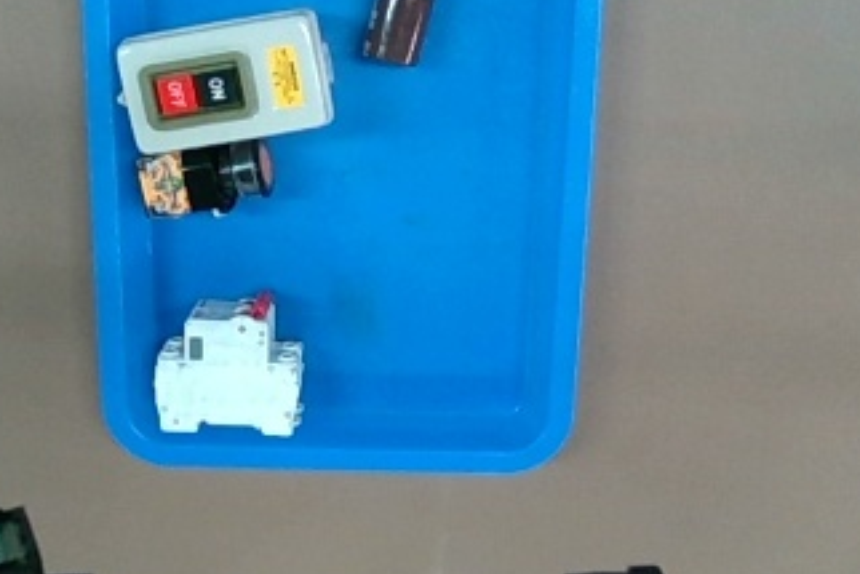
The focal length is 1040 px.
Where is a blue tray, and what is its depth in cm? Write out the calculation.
Position in the image: (420, 238)
Opposite edges: (91, 155), (588, 167)
Size in pixels = √((588 − 91)² + (167 − 155)²) = 497 px
Actual size ≈ 26.0 cm
Distance from the camera = focal length × actual size ÷ size in pixels = 1040 × 26.0 ÷ 497 = 54.4 cm
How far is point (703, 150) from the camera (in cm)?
57.1
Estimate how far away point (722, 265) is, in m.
0.589
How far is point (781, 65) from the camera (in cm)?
55.9
